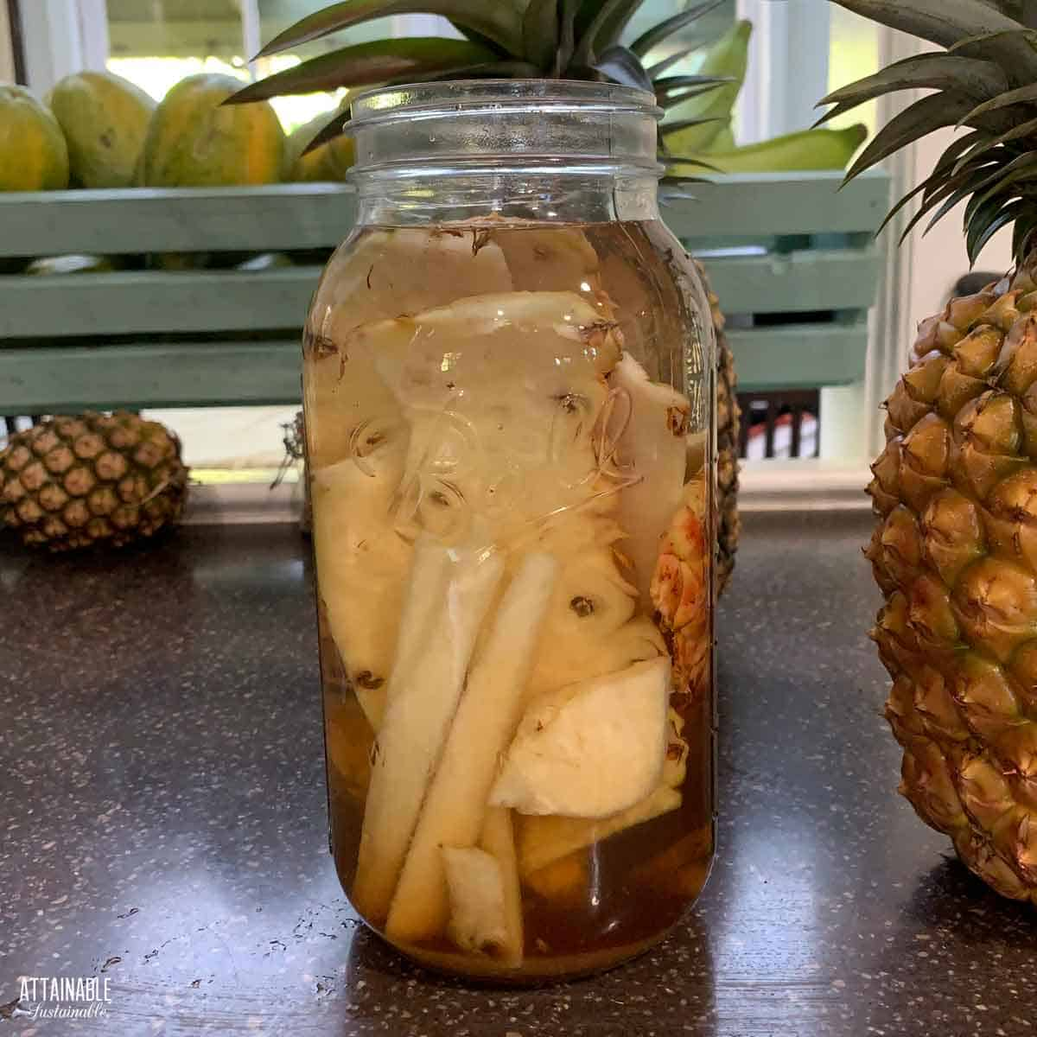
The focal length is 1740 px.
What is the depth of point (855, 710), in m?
0.664
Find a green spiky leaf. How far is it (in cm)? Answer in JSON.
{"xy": [366, 66], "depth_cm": 63.7}
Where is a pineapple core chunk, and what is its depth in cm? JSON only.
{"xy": [473, 750], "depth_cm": 45.9}
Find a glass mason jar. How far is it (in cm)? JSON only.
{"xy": [515, 534], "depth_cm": 45.6}
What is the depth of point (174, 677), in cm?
72.0
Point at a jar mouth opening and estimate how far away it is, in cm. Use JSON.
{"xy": [496, 98], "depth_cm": 45.3}
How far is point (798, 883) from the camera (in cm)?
53.8
